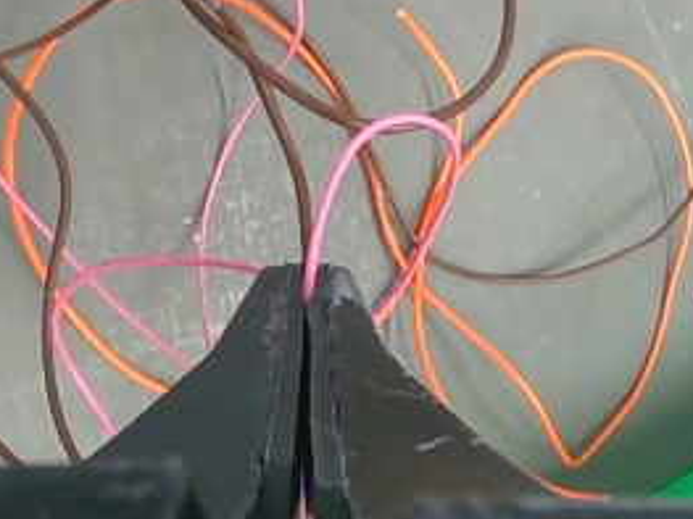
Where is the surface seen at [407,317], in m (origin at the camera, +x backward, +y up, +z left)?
(-0.291, -0.016, -0.017)

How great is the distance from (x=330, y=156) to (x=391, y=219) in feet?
0.086

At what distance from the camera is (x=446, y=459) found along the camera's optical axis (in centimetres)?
8.4

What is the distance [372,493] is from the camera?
73mm

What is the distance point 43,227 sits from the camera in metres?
0.236

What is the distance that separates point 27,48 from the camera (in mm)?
229

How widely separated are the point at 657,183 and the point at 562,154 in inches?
1.63

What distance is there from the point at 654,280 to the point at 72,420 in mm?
191

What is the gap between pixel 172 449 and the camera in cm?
8.4

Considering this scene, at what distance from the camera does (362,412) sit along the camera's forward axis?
0.093 m

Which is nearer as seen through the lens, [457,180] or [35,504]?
[35,504]

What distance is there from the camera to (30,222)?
0.235m

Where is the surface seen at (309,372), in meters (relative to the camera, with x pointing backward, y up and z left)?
(-0.107, -0.011, 0.004)

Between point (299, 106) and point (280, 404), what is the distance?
0.179 metres

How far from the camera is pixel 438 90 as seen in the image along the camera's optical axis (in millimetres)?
288

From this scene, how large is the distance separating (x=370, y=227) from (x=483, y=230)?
0.126 ft

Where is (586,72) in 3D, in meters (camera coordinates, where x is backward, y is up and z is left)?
(-0.314, 0.057, -0.073)

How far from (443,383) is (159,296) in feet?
0.300

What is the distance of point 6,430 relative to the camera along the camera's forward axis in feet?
0.783
